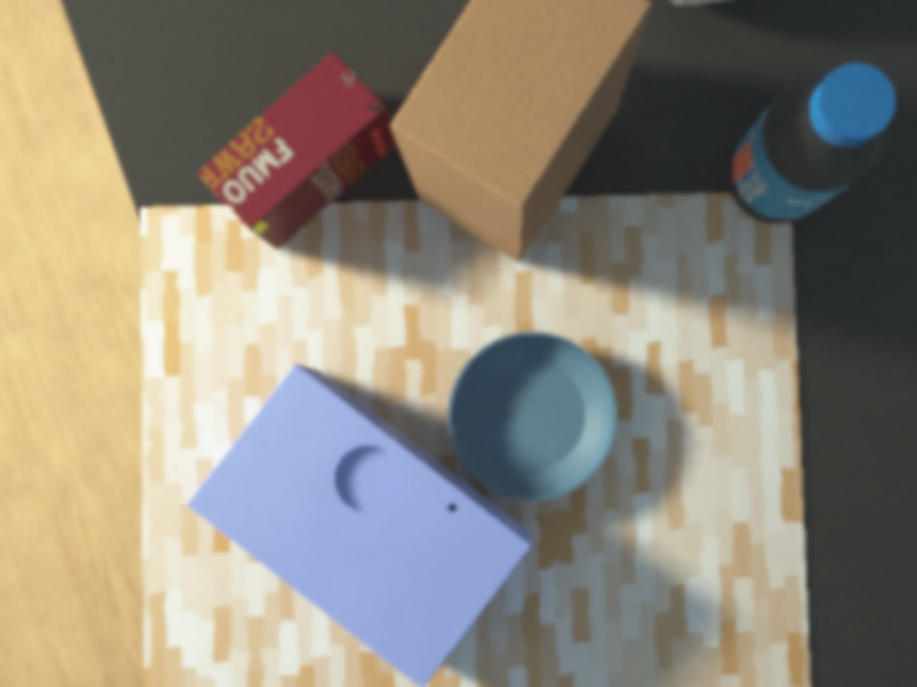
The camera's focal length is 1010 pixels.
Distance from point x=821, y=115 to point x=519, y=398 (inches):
8 inches
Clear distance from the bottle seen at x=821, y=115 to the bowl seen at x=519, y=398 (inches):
4 inches
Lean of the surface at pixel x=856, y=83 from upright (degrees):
90 degrees
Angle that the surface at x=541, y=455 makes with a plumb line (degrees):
89 degrees
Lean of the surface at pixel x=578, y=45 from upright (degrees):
90 degrees
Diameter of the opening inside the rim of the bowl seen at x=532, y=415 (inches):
3 inches
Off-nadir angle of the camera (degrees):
5 degrees
